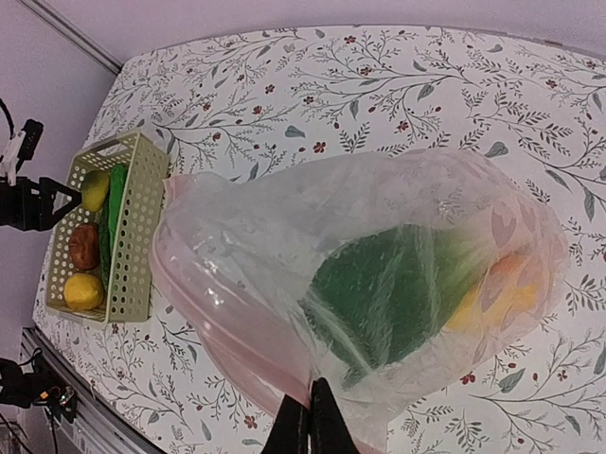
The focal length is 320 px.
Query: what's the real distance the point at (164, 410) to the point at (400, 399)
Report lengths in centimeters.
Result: 32 centimeters.
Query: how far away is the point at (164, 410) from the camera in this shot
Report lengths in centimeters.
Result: 38 centimeters.
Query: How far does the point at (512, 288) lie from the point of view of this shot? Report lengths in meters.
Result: 0.24 meters.
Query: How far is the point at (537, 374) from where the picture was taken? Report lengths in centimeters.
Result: 24 centimeters.
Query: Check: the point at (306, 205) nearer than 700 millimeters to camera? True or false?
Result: True.
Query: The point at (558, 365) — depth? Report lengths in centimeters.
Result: 24 centimeters.
